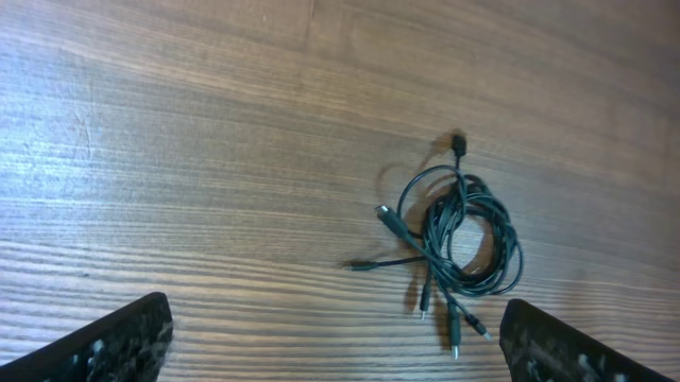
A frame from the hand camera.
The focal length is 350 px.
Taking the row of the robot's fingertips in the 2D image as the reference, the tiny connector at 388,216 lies above it.
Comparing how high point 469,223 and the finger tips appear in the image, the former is higher.
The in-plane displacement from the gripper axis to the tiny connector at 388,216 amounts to 4 centimeters right and 5 centimeters down.
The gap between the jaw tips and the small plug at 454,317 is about 24 centimeters.
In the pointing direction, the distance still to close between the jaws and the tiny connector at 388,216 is 15 centimeters.
